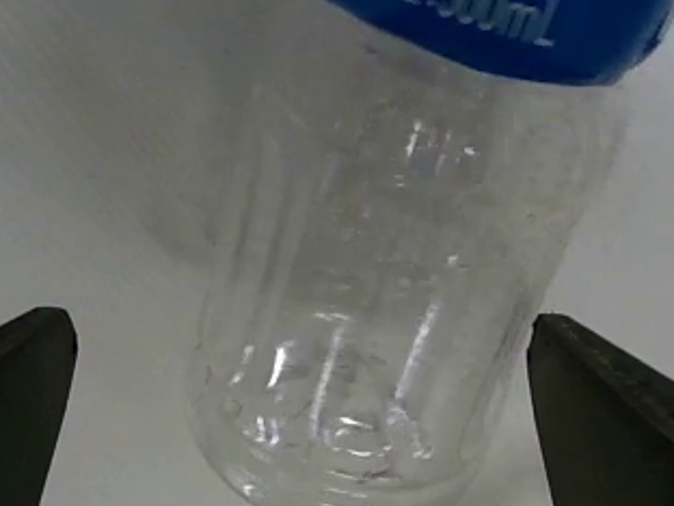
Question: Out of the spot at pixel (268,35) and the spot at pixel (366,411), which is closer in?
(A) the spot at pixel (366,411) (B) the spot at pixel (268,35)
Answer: (B) the spot at pixel (268,35)

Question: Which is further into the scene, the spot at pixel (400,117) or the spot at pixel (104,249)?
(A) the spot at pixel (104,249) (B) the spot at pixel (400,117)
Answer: (A) the spot at pixel (104,249)

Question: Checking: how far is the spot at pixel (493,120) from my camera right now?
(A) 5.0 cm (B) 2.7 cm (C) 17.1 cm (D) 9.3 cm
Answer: (C) 17.1 cm

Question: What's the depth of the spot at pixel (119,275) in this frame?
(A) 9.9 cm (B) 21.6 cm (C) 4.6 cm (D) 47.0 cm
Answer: (B) 21.6 cm

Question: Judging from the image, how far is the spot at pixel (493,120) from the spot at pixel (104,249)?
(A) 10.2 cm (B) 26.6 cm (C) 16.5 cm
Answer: (A) 10.2 cm

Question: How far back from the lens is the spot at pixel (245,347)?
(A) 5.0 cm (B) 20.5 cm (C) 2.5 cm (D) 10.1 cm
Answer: (B) 20.5 cm

